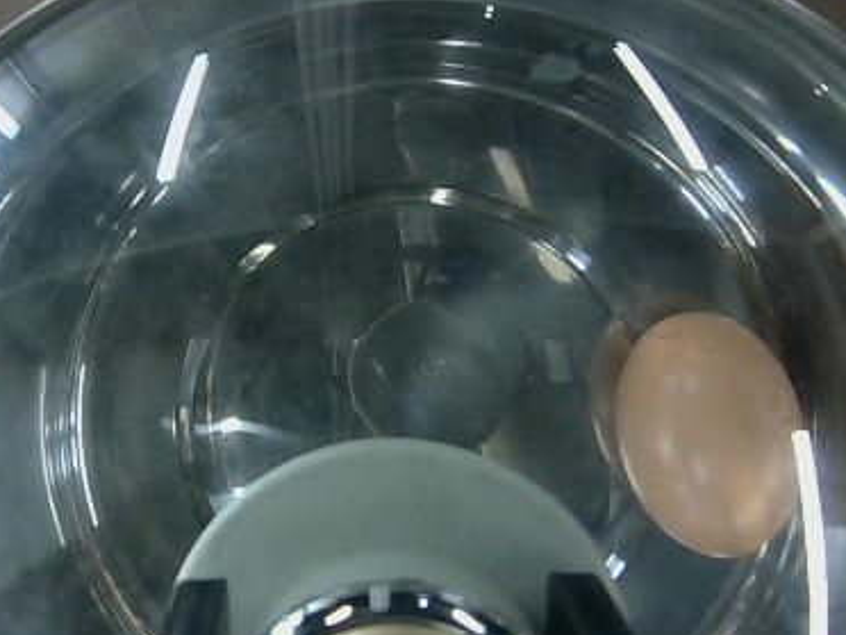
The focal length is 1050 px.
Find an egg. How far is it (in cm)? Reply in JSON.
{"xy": [706, 408], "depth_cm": 24.4}
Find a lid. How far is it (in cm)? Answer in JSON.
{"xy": [499, 178], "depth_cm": 27.7}
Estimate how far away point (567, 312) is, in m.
0.29
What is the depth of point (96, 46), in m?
0.21
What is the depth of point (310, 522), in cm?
15.0
